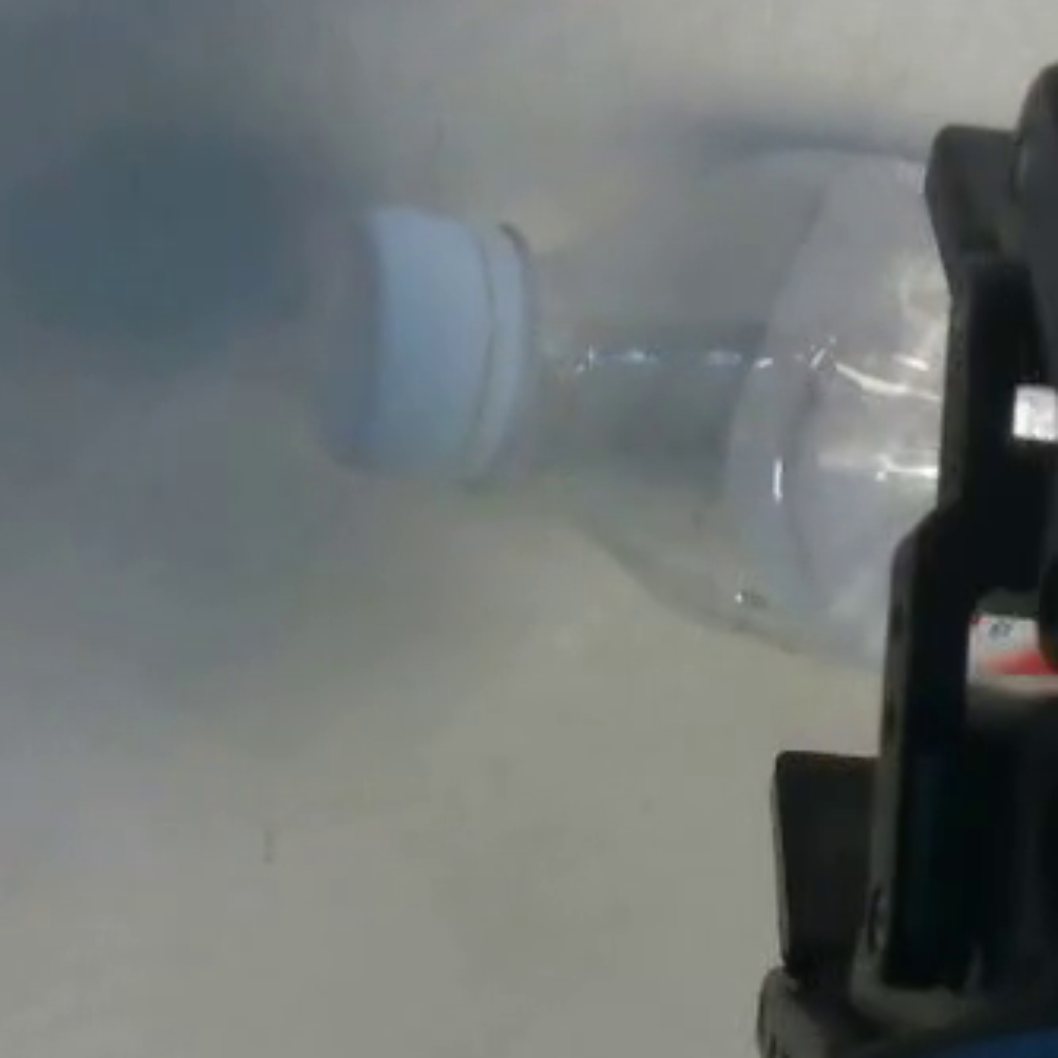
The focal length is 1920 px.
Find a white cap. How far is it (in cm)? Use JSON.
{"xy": [426, 362], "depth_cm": 22.7}
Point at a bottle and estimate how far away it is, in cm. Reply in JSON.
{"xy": [707, 375], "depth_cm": 23.7}
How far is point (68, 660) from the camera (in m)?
0.296
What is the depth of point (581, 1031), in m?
0.410
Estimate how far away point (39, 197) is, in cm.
24.3
